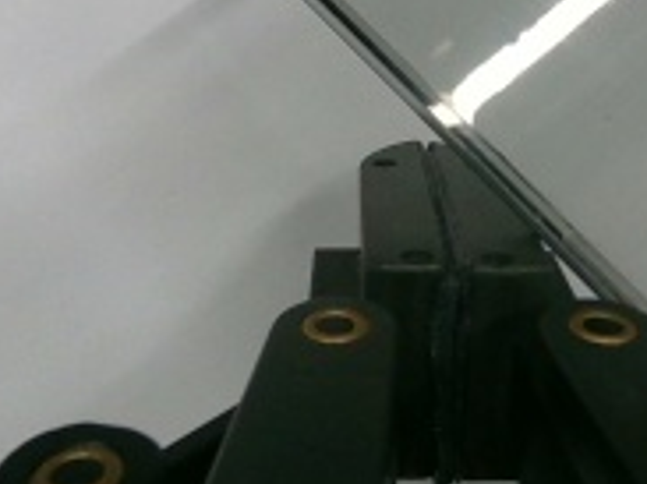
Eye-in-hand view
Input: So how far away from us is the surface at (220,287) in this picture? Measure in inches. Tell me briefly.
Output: Measured from the camera, the surface at (220,287) is 4.3 in away.
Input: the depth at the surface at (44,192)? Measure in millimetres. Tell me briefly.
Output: The camera sees the surface at (44,192) at a depth of 117 mm.
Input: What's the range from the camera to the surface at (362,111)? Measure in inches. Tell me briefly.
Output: The z-distance from the camera to the surface at (362,111) is 4.5 in.
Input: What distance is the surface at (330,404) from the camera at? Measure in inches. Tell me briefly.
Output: In camera coordinates, the surface at (330,404) has a depth of 2.6 in.
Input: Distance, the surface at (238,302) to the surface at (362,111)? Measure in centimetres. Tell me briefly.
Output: Going straight from the surface at (238,302) to the surface at (362,111) covers 3.3 cm.
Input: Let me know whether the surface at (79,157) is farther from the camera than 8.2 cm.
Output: Yes
